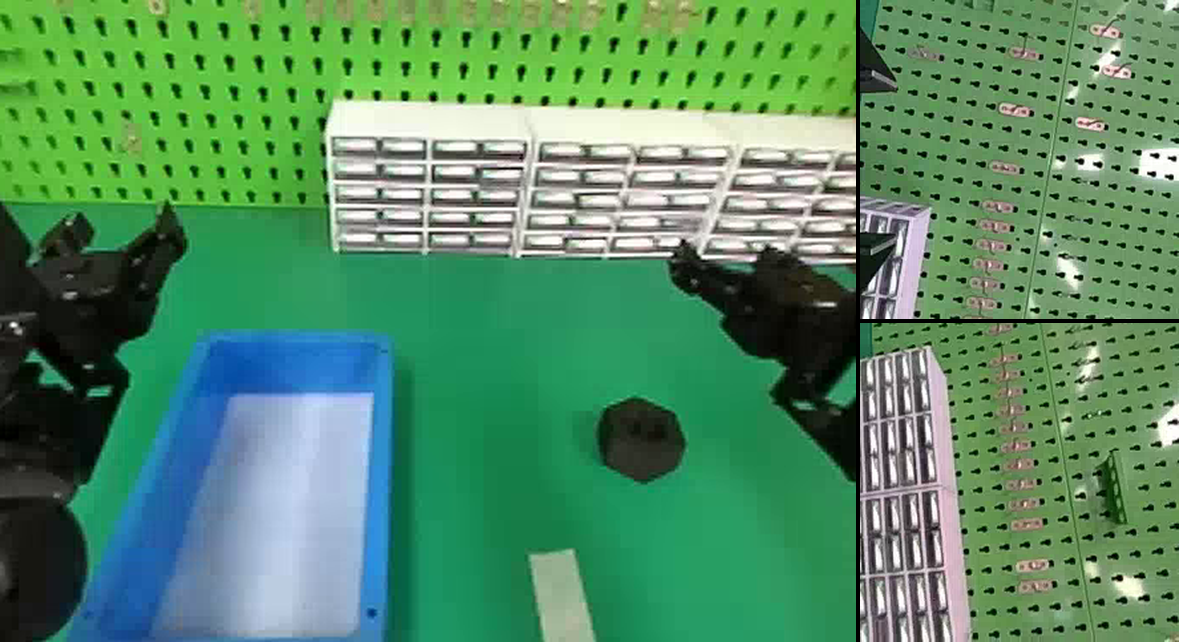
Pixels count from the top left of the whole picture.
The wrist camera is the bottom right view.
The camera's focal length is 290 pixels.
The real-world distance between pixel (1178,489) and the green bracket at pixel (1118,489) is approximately 0.167m.
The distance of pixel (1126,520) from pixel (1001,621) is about 0.367m.
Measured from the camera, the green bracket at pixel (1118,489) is 0.656m away.
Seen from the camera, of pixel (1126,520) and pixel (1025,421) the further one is pixel (1025,421).
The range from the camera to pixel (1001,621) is 0.675m.
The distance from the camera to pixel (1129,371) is 0.772m.
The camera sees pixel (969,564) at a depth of 0.697m.
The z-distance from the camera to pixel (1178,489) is 0.717m.
